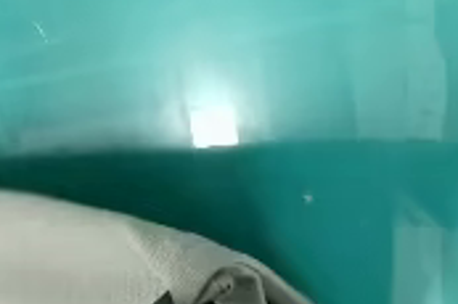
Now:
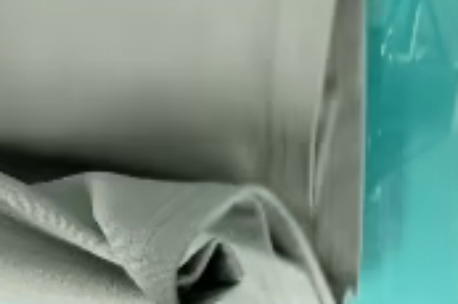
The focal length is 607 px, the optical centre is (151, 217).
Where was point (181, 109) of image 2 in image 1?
out of view
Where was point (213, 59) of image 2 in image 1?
out of view
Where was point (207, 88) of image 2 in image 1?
out of view
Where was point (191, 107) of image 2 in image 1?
out of view
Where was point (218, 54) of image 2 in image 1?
out of view
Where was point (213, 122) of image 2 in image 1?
out of view
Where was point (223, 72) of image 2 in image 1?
out of view
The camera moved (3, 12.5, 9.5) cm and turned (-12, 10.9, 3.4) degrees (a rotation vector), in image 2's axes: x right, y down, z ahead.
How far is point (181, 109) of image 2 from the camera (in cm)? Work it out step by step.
In image 1: out of view, so can't triangulate
Estimated depth: about 22.1 cm
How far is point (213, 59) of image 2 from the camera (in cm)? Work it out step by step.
In image 1: out of view, so can't triangulate
Estimated depth: about 21.3 cm
